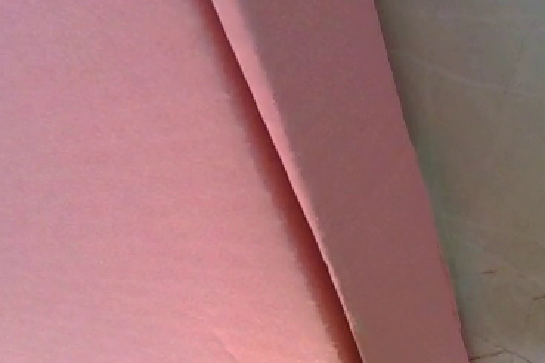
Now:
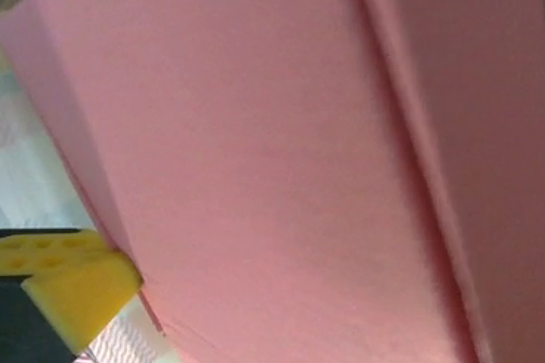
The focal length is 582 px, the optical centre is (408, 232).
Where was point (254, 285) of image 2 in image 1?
[65, 282]
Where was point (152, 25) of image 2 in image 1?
out of view
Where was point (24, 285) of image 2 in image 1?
out of view
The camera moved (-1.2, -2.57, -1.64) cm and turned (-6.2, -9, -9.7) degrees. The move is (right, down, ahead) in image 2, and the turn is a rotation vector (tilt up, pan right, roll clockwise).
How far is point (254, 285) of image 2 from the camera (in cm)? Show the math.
Same point in image 1: (65, 282)
Lens distortion: small
With the camera's turn undone = (65, 282) rotated by (6.2, 9, 9.7) degrees = (180, 171)
Parallax in y = 171 - 285 = -114 px
Pixels from centre = 171 - 232 = -61 px
Depth = (focal length × move down - pixels from centre × move ahead) / parallax = (582 × (-2.57) - (-61) × (-1.64)) / (-114) = (-1495.74 - 100.04) / (-114) = -1595.78 / (-114) = 14.0 cm
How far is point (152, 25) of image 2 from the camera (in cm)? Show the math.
Same point in image 1: out of view, so can't triangulate
Estimated depth ≈ 10.8 cm
